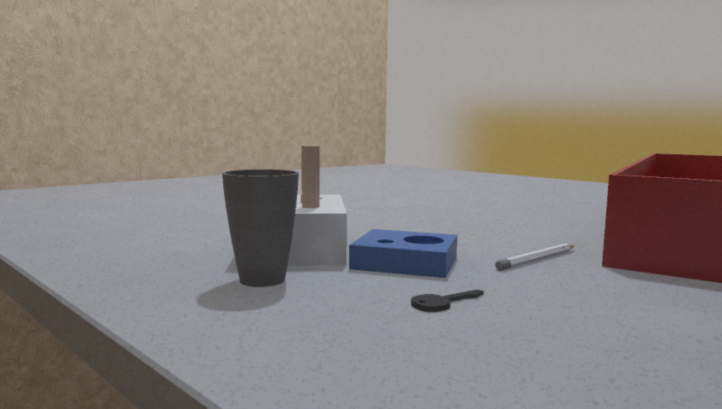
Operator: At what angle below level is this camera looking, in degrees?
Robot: 9°
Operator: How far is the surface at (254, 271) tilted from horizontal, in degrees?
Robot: 80°
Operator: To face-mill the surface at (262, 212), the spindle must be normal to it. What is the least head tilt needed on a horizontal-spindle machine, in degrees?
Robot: 7°
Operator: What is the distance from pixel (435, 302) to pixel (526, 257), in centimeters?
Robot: 12.9 cm
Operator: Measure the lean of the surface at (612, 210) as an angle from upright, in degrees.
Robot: 0°
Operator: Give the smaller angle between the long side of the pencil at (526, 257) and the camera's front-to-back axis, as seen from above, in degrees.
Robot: 49°
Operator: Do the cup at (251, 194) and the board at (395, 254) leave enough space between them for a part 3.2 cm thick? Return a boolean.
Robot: True
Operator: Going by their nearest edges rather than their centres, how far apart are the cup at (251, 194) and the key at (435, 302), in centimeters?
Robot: 8.8 cm
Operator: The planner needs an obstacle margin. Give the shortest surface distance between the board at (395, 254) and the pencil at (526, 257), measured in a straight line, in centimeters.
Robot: 3.1 cm
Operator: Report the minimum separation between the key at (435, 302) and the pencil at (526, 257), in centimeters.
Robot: 6.0 cm
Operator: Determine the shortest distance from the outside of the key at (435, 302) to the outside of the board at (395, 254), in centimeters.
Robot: 3.8 cm
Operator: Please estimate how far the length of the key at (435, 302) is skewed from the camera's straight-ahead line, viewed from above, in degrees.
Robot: 59°
